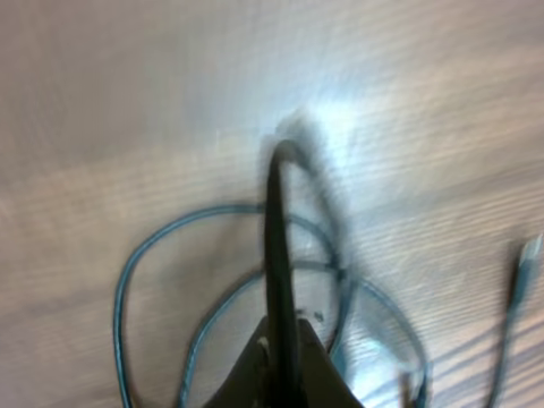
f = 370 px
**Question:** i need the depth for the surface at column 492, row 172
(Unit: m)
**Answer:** 0.227

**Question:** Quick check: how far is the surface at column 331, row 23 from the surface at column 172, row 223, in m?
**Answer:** 0.157

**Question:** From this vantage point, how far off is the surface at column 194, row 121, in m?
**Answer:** 0.226

